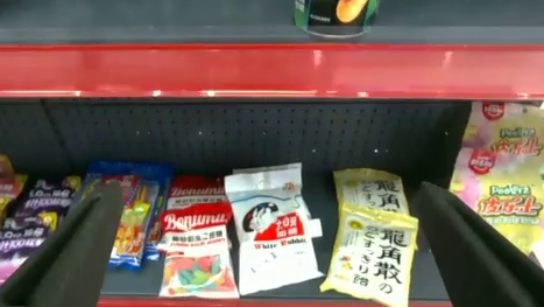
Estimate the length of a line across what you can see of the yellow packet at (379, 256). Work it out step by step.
Real size ≈ 12.5 cm
Opposite edges: (335, 245), (411, 265)
Apparent size = sqrt((411 - 335)^2 + (265 - 245)^2) = 79 px
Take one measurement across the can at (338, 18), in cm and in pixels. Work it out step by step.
Real size ≈ 5.9 cm
Opposite edges: (295, 18), (373, 18)
Apparent size = 373 - 295 = 78 px
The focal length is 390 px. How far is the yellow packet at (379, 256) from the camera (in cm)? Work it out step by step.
Distance from the camera = focal length * real size / apparent size = 390 * 12.5 / 79 = 61.7 cm
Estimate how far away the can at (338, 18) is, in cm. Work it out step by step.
Distance from the camera = focal length * real size / apparent size = 390 * 5.9 / 78 = 29.5 cm
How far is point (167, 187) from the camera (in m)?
0.759
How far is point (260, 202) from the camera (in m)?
0.682
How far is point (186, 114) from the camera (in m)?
0.708
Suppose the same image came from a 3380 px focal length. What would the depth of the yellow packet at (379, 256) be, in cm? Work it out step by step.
Distance from the camera = focal length * real size / apparent size = 3380 * 12.5 / 79 = 534.8 cm
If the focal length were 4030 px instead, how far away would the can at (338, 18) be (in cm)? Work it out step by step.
Distance from the camera = focal length * real size / apparent size = 4030 * 5.9 / 78 = 304.8 cm
